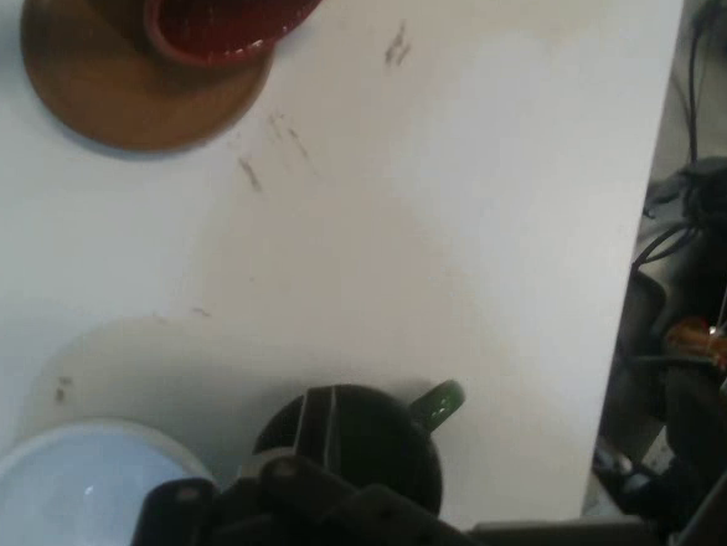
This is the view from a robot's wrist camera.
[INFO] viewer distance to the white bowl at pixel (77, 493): 16.3 inches
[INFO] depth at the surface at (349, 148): 17.8 inches
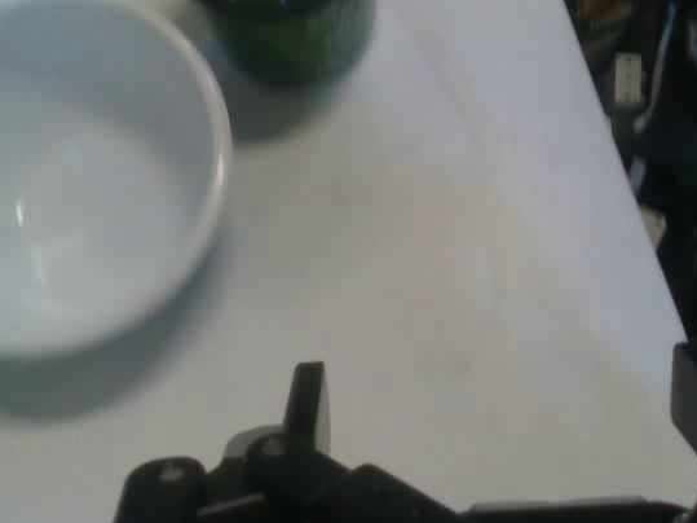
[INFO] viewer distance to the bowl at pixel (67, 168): 14.3 inches
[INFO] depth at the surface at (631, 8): 24.0 inches
